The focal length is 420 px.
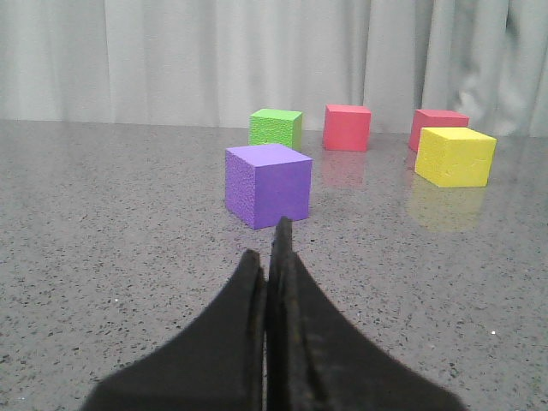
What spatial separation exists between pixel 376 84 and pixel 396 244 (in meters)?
0.451

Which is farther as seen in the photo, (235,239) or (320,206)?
(320,206)

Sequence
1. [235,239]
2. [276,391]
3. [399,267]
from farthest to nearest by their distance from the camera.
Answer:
1. [235,239]
2. [399,267]
3. [276,391]

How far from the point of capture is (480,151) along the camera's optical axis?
0.494 metres

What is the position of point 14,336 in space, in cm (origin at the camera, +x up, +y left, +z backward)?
(-8.3, 14.4, -23.4)

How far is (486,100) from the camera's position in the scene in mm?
770

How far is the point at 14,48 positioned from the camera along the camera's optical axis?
0.686 metres

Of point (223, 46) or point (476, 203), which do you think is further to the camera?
point (223, 46)

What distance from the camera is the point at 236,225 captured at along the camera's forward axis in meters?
0.378

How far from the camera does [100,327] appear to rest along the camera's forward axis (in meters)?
0.245

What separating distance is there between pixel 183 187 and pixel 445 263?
0.275m

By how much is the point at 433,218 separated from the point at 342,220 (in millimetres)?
92

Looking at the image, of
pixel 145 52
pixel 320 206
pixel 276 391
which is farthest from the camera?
pixel 145 52

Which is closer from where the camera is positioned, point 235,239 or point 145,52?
point 235,239

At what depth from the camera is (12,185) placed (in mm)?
444

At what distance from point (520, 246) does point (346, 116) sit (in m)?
0.316

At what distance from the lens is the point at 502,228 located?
40.0cm

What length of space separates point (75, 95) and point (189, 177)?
35.5 cm

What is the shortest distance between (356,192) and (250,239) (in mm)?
170

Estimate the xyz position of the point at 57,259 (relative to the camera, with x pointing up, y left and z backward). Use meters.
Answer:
(-0.054, 0.159, -0.311)

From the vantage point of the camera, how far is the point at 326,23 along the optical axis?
2.316ft

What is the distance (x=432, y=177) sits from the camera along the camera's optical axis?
513mm

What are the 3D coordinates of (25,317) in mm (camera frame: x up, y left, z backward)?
(-77, 147, -249)
